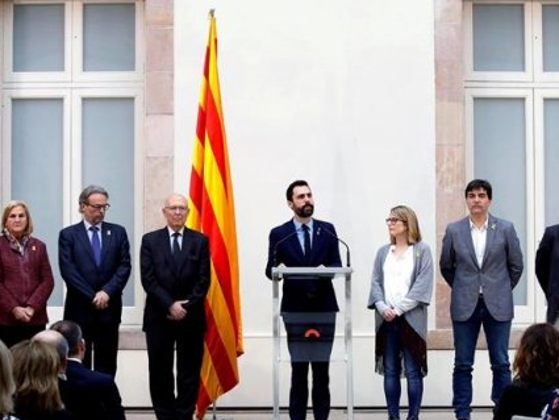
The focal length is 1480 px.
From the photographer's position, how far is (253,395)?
10.3 m

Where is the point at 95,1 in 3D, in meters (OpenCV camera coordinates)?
(-1.33, -1.51, 10.74)

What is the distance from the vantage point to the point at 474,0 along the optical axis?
1073cm

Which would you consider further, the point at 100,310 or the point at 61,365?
the point at 100,310

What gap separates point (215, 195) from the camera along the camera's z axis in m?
9.71

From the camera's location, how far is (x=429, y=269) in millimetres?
8759

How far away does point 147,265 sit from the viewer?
9043 millimetres

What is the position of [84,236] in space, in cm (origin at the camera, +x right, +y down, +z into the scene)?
(-120, 16, 913)

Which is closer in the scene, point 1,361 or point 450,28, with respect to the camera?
point 1,361

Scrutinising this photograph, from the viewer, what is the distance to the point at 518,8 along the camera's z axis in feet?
35.4

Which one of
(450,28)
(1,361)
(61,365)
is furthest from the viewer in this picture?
(450,28)

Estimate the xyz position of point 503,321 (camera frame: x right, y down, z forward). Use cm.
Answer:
(134, 67, 887)

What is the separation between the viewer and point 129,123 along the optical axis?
10733 millimetres

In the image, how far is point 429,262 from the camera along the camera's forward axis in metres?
8.78

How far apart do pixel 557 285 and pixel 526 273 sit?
1.82 metres

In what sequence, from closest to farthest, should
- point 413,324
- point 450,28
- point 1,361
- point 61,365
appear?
point 1,361 < point 61,365 < point 413,324 < point 450,28

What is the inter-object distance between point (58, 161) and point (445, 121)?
2815 mm

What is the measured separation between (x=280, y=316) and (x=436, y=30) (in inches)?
106

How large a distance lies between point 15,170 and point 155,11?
5.16 feet

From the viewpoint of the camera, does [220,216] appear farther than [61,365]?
Yes

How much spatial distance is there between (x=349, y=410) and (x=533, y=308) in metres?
2.67

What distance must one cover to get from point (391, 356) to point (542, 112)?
2.79 meters

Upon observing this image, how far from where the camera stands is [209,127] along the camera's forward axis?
9.82 meters
